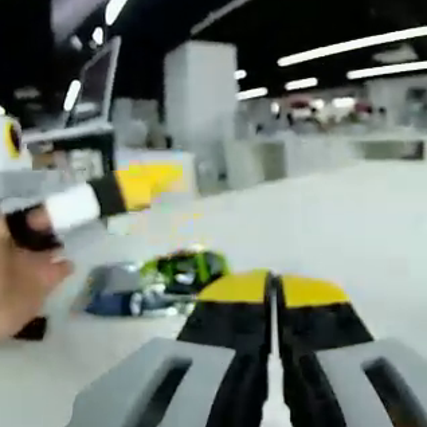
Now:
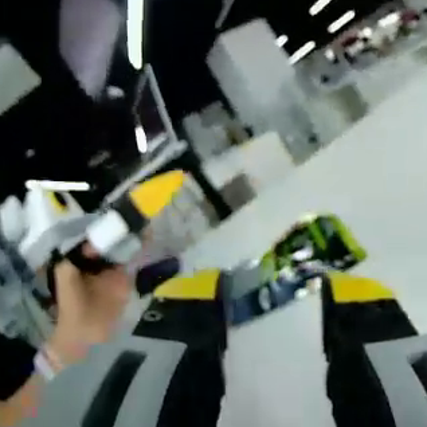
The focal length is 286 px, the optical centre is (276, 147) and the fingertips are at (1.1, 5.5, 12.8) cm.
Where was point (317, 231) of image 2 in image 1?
[202, 263]
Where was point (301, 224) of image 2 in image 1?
[188, 251]
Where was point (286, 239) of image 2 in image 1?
[171, 259]
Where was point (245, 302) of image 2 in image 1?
[114, 300]
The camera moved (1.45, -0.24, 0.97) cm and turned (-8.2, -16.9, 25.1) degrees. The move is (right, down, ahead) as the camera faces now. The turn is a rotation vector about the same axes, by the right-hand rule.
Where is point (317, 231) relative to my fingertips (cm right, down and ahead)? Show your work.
In image 1: (202, 263)
Lens distortion: too large to triangulate
Depth by eye ≈ 28.3 cm
Right of the camera ≈ 4.2 cm
Down from the camera ≈ 8.6 cm
Offset = (right, down, depth) − fingertips = (4.2, 8.6, 28.3) − (1.1, 5.5, 12.8) = (3.1, 3.1, 15.5) cm
Would closing now pinch that exact spot? no
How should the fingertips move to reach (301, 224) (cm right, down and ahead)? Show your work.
In image 1: (188, 251)
Lens distortion: too large to triangulate
Depth by eye ≈ 32.0 cm
Right of the camera ≈ 2.8 cm
Down from the camera ≈ 8.9 cm
Offset = (right, down, depth) − fingertips = (2.8, 8.9, 32.0) − (1.1, 5.5, 12.8) = (1.7, 3.4, 19.2) cm
Would closing now pinch that exact spot? no
